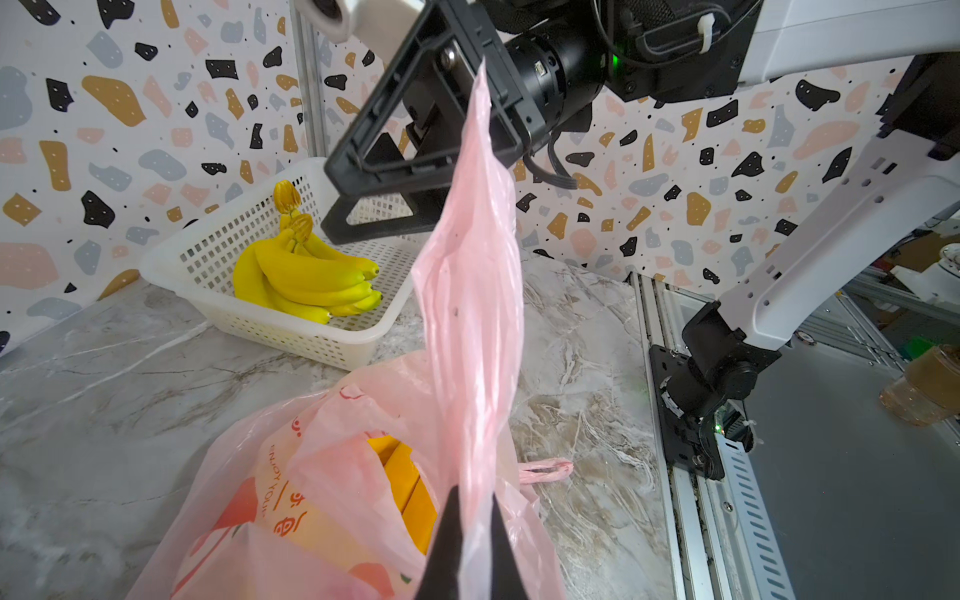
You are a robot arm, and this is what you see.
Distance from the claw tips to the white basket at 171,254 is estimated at 435 mm.
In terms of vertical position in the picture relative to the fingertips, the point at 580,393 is further up.
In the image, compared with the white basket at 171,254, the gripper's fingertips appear lower.
